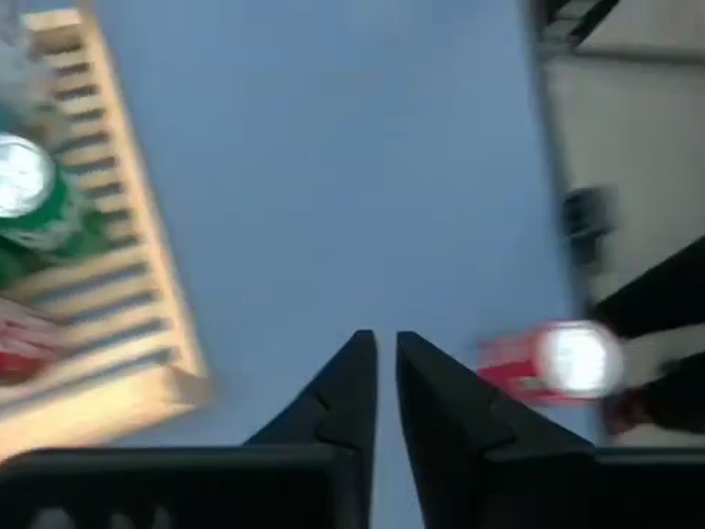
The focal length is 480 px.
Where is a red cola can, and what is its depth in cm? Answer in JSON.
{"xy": [552, 365], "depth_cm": 32.9}
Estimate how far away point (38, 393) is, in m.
0.38
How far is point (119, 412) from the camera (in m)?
0.36
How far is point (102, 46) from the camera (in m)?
0.45
